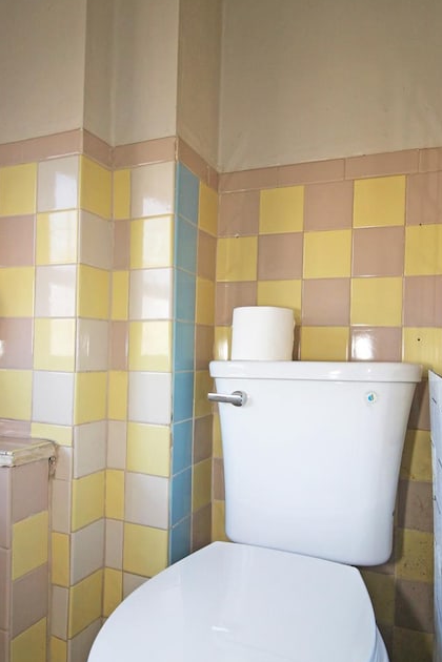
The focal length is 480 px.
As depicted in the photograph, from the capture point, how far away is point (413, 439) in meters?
1.10

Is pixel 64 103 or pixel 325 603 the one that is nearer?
pixel 325 603

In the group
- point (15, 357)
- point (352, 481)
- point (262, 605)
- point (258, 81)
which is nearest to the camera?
point (262, 605)

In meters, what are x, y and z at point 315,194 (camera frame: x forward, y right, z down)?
(1.24, 0.24, -0.34)

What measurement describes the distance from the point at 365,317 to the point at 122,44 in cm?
89

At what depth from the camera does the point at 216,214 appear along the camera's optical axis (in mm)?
1334

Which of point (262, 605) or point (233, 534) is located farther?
point (233, 534)

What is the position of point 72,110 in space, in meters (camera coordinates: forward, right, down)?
(1.12, -0.34, -0.49)

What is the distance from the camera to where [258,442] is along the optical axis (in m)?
1.04

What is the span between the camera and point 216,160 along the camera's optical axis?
134cm

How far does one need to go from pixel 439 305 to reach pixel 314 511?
0.55m

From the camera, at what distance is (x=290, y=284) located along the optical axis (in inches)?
49.1

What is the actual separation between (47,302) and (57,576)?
63cm

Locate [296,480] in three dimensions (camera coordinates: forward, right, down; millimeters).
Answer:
(1006, 163, 327)

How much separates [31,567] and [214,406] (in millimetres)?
585

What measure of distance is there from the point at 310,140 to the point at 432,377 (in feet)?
2.26

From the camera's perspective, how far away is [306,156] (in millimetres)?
1263

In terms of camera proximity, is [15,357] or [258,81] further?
[258,81]

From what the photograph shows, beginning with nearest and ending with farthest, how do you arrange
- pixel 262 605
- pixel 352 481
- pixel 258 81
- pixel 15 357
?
pixel 262 605 < pixel 352 481 < pixel 15 357 < pixel 258 81

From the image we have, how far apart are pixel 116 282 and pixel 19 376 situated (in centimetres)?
32

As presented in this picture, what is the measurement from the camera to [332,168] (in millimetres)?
1234

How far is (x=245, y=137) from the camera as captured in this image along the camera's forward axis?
134 cm

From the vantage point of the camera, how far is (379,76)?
1.22 m
